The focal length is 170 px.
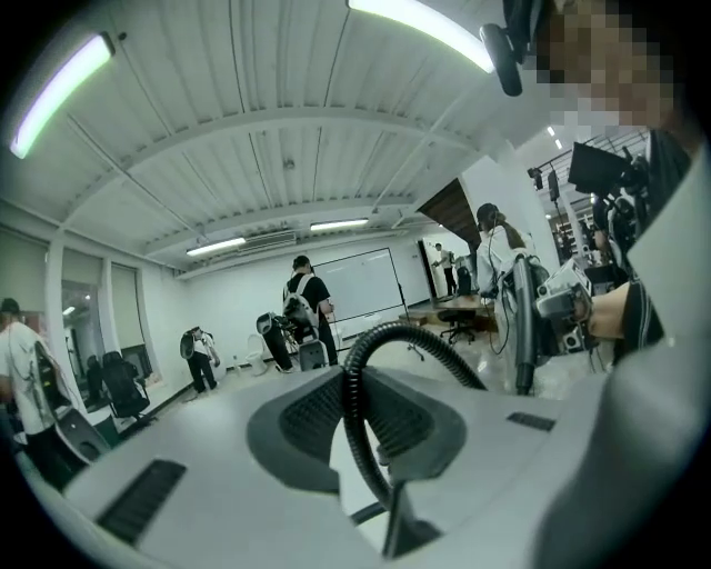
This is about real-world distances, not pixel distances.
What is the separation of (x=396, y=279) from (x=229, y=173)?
2.576 metres

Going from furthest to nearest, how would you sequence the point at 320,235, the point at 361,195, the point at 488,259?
the point at 320,235, the point at 361,195, the point at 488,259

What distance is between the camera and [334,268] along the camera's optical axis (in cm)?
239.4

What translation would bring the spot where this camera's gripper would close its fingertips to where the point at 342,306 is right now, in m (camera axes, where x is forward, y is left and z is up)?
(2.271, 0.156, -0.256)

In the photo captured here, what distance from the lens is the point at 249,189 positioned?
1.866 meters

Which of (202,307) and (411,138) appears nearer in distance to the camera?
(411,138)

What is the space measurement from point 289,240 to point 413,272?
3406 millimetres

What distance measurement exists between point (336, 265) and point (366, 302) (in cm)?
69.7

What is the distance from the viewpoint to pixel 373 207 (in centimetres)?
290.1

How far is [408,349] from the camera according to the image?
2623mm

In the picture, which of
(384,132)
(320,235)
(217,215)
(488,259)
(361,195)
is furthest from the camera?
(320,235)

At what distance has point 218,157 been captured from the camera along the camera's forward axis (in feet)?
3.868

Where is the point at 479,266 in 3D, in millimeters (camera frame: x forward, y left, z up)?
(1076, -944, 139)

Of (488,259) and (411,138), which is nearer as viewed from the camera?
(488,259)

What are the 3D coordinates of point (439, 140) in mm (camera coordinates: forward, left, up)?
(1472, -1012, 1693)

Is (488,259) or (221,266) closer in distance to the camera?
(488,259)

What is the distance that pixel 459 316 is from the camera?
2375mm

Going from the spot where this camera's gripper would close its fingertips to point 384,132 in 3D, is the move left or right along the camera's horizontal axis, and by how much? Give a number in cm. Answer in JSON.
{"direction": "right", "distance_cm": 35.8}

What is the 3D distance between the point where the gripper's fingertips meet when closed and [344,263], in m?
2.319

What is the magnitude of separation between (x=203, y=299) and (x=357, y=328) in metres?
3.864

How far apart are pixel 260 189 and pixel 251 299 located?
2558 millimetres

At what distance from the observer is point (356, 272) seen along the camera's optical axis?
240.2cm

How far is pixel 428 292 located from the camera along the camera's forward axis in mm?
4712

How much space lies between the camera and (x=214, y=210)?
77.47 inches

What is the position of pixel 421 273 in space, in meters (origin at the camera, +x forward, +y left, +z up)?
(4.713, -2.016, 0.316)

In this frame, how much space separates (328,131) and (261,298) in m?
3.504

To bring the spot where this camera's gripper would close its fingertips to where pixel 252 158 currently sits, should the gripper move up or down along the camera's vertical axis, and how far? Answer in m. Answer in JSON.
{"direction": "up", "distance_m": 1.428}
